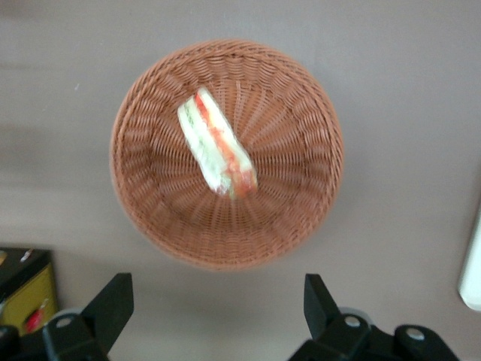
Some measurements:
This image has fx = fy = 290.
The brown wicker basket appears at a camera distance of 398 mm.
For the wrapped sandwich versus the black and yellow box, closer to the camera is the wrapped sandwich.
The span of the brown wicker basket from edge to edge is 289 mm.
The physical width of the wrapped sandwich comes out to 53 mm.
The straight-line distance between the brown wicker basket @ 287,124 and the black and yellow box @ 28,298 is 442 mm.
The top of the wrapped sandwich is 128 mm above the table.
